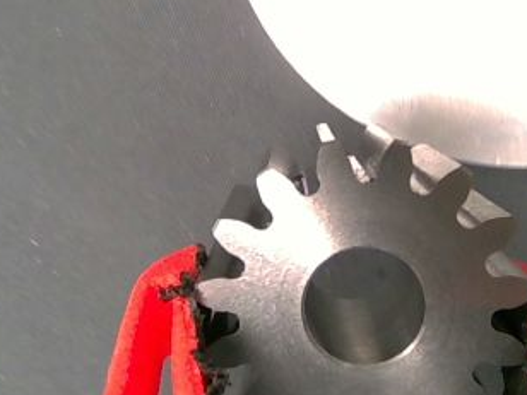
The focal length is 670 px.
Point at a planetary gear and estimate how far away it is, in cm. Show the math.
Position in the image: (409, 262)
Opposite edges: (229, 219), (481, 367)
Apparent span = √((481 − 229)² + (367 − 219)²) = 292 px
True span ≈ 3.5 cm
Distance from the camera = focal length × true span / apparent span = 670 × 3.5 / 292 = 8.0 cm
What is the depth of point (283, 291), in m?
0.08
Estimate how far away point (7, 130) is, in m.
0.16
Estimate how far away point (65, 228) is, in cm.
15.8
